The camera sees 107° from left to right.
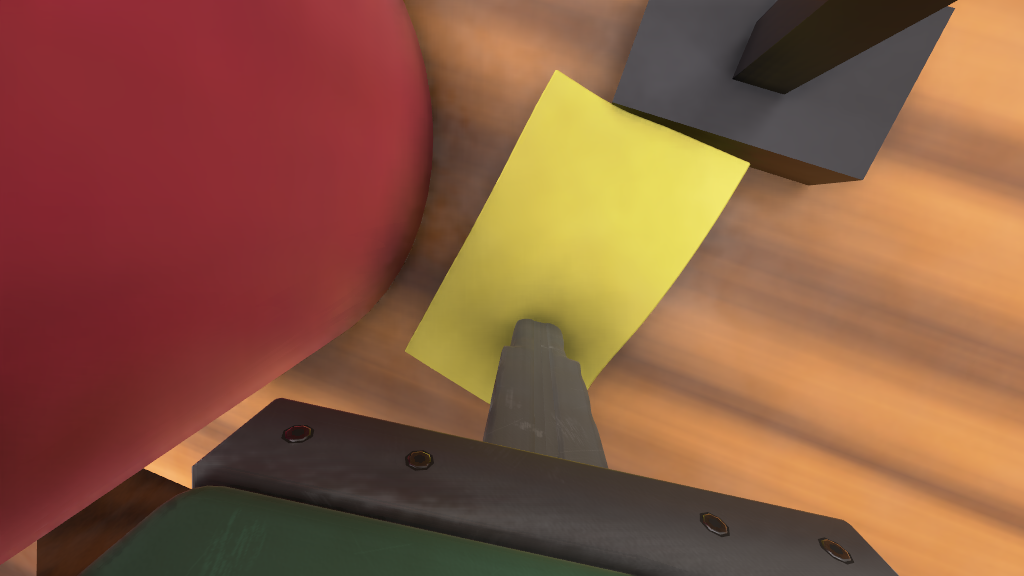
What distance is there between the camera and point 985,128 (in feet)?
0.54

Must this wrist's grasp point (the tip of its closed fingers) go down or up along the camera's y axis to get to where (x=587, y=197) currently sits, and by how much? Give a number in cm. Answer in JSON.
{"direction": "up", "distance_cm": 6.6}

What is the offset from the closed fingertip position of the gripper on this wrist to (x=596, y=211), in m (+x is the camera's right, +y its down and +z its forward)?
(0.026, -0.060, -0.017)

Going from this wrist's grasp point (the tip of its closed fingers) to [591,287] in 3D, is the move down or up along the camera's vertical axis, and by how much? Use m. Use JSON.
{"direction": "up", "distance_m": 0.027}

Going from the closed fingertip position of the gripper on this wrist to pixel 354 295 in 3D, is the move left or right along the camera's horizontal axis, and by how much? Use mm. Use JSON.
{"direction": "left", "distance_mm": 80}

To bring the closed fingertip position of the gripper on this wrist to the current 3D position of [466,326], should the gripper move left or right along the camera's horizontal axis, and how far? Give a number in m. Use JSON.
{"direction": "left", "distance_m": 0.033}

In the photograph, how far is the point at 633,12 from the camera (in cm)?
17.7

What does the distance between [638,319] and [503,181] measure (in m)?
0.09

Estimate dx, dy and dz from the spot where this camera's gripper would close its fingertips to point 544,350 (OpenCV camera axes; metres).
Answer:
(0.002, -0.003, -0.035)

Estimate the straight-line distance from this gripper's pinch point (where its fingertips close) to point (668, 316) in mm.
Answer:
76

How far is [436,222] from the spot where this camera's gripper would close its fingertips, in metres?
0.09

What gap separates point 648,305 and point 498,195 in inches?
3.28

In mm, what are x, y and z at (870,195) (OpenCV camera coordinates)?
(166, -43, 177)

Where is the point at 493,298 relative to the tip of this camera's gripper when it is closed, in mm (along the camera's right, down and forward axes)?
(-19, -22, -2)

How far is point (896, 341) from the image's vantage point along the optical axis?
18.8 cm

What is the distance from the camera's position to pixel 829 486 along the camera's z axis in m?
0.21

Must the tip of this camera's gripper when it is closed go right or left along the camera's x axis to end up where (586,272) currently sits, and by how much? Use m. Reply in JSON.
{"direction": "right", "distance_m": 0.023}

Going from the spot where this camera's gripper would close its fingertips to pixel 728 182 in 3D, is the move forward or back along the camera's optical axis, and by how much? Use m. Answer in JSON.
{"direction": "back", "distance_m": 0.027}

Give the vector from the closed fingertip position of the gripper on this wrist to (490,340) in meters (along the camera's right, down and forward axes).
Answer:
(-0.021, -0.002, 0.003)

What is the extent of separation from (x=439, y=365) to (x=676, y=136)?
0.15m
